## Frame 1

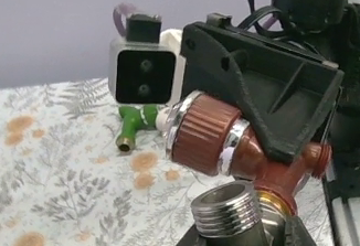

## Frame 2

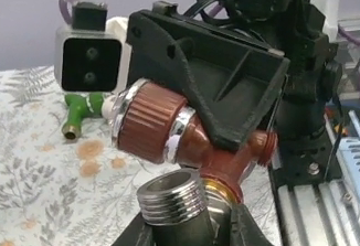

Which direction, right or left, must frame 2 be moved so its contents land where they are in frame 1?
right
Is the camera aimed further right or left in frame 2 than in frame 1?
right
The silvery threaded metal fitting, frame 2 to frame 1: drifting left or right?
right
